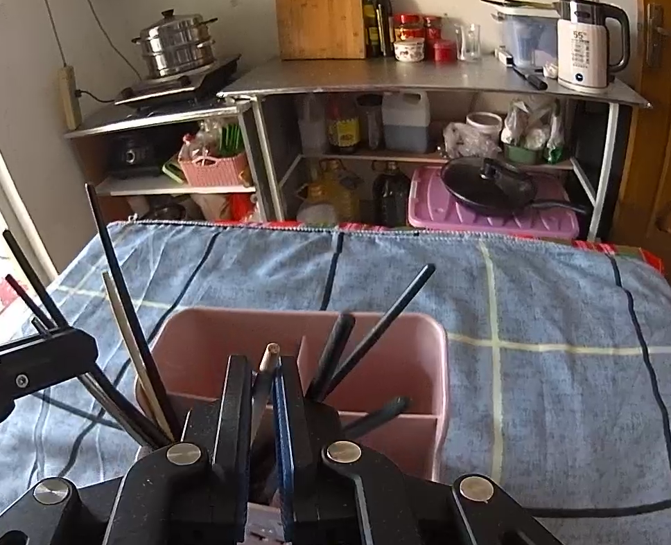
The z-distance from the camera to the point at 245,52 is 1.450 meters.
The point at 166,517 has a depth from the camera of 0.060 meters.
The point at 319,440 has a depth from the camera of 0.087 meters.
